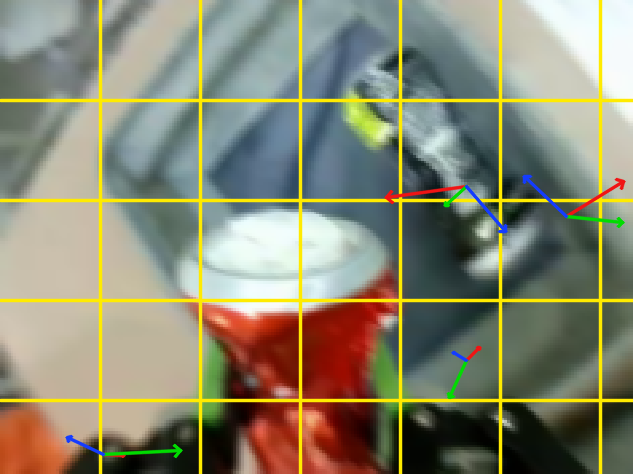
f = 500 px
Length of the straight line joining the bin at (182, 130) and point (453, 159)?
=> 18.9 centimeters
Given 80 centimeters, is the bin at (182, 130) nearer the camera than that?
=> yep
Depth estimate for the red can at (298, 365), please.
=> 11.9 centimeters
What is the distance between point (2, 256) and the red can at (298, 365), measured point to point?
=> 50.9 centimeters
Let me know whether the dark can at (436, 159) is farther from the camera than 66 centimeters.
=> nope
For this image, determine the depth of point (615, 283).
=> 26.0 centimeters
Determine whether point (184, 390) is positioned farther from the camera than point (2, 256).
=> nope
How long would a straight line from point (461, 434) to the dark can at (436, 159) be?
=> 18.6 centimeters
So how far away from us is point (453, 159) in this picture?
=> 26.5 centimeters
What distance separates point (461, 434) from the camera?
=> 10.7 centimeters
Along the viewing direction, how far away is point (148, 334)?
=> 41.8 centimeters
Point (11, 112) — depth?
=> 155.4 centimeters
